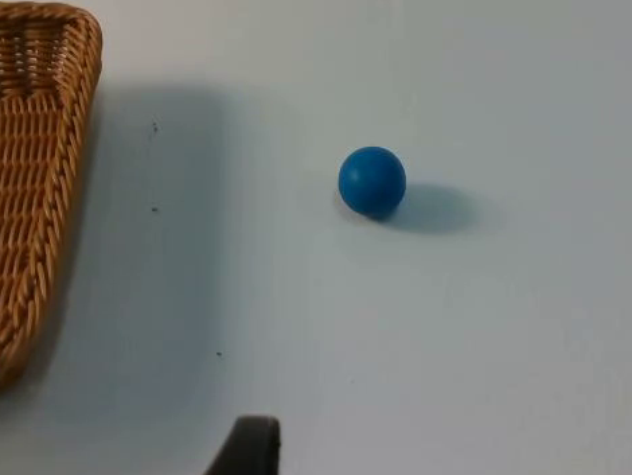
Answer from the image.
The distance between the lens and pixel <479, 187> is fifty-four centimetres.
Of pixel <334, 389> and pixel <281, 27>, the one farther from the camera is pixel <281, 27>.
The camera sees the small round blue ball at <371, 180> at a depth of forty-nine centimetres.
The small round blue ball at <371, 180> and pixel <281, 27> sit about twenty-two centimetres from each other.
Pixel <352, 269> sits forty-nine centimetres from the camera.
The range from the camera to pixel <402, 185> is fifty centimetres.
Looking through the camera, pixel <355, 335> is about forty-six centimetres away.
